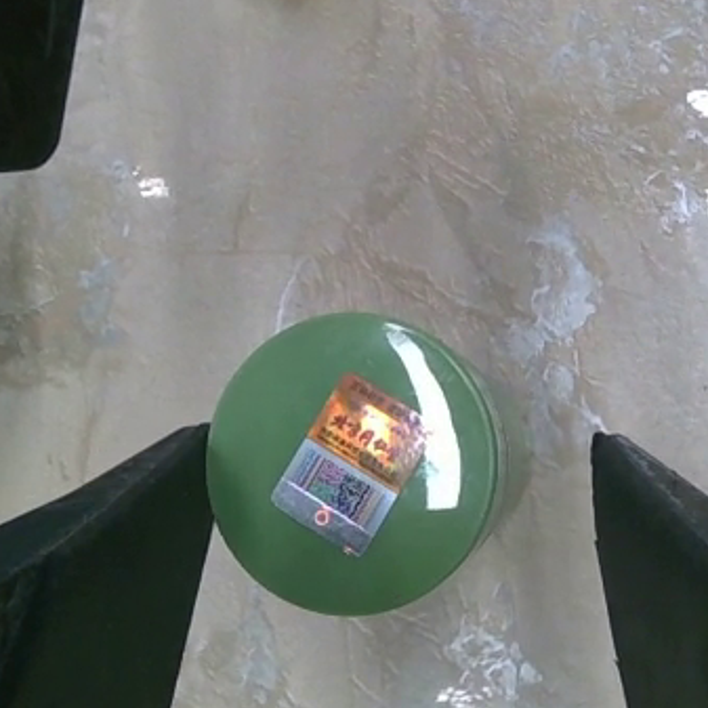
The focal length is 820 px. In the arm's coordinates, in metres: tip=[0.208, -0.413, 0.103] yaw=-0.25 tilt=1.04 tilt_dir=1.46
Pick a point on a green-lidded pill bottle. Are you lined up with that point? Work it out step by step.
Green-lidded pill bottle: at (356, 463)
Spot straight below the gripper: (403, 454)
Error right in the image ≈ -0.004 m
Error up in the image ≈ -0.002 m
Image right, in the arm's axes = (cos(yaw), sin(yaw)) = (cos(-0.25), sin(-0.25)) = (0.969, -0.247)
Image up, in the arm's axes = (-sin(yaw), cos(yaw)) = (0.247, 0.969)
Move = error right × image right + error up × image up = -0.004 × (0.969, -0.247) + (-0.002) × (0.247, 0.969) = (-0.004, -0.001) m
Goal = tip + move = (0.208, -0.413) + (-0.004, -0.001) = (0.204, -0.414) m
Distance to move = √((-0.004)² + (-0.001)²) = 0.004 m
Lined up (within 0.02 m)? 0.004 < 0.02, so yes
